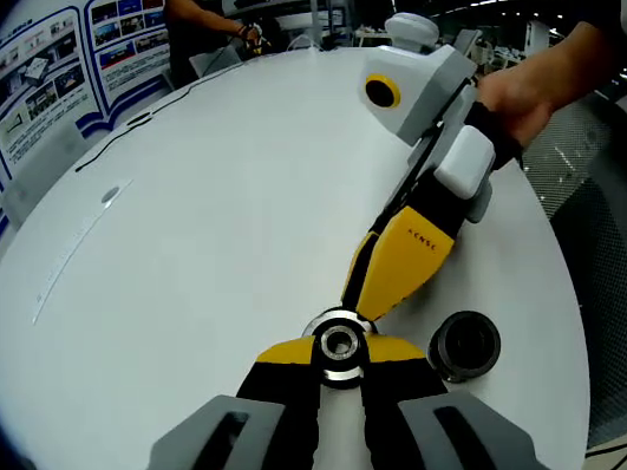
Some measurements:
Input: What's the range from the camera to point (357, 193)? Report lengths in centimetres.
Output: Close to 23.1 cm.
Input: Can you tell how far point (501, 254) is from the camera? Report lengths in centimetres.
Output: Approximately 16.2 cm.
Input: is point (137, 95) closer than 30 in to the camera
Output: No
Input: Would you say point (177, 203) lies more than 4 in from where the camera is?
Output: Yes
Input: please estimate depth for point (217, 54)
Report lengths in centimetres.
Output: Estimated at 109.7 cm.
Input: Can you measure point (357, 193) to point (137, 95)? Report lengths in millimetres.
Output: The distance is about 2410 mm.
